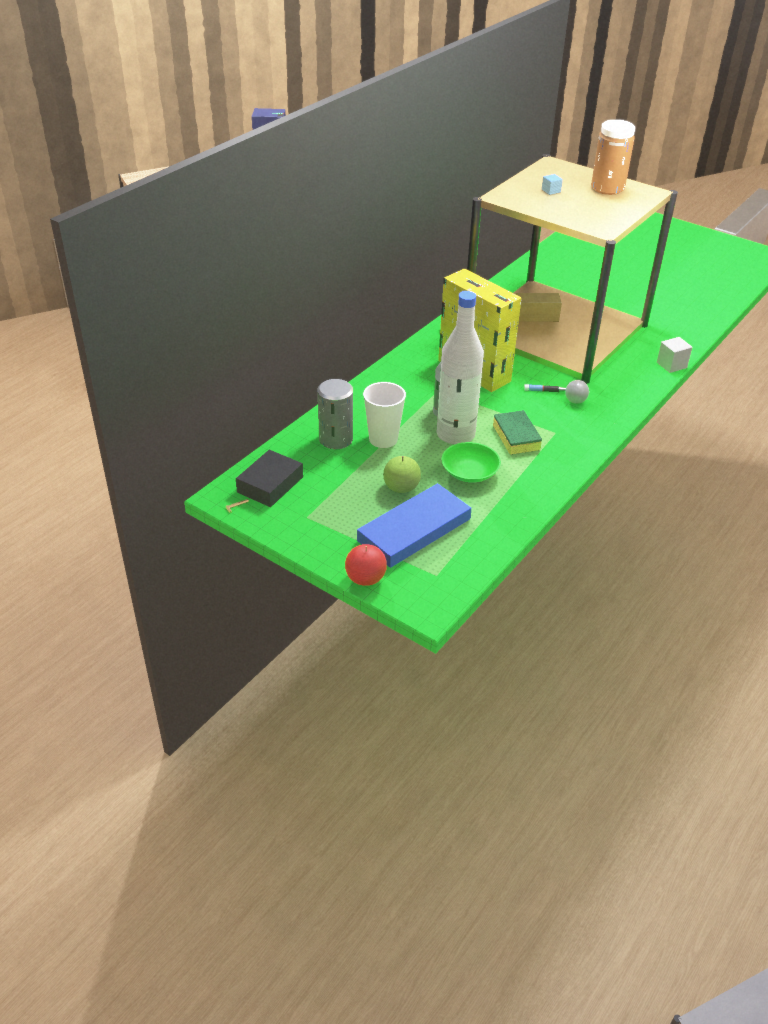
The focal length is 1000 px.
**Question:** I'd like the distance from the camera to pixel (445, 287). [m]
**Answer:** 2.02 m

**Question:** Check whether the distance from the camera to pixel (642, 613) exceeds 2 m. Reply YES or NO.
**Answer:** YES

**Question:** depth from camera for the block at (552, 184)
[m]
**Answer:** 2.03 m

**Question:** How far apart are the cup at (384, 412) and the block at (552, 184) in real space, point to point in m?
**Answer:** 0.61 m

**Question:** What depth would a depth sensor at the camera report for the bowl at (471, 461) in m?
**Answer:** 1.89 m

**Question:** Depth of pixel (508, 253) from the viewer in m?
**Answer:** 2.87 m

